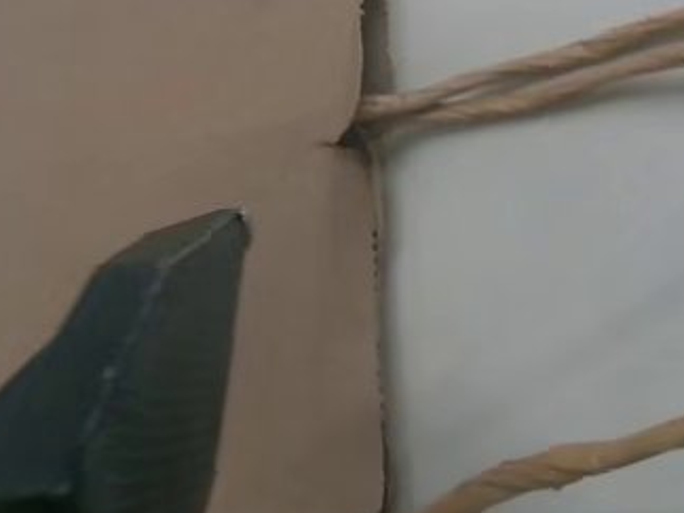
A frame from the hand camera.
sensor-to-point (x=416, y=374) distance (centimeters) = 12.5
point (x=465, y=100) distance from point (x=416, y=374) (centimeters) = 4.6
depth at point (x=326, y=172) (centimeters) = 14.2
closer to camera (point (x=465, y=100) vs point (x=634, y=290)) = point (x=634, y=290)
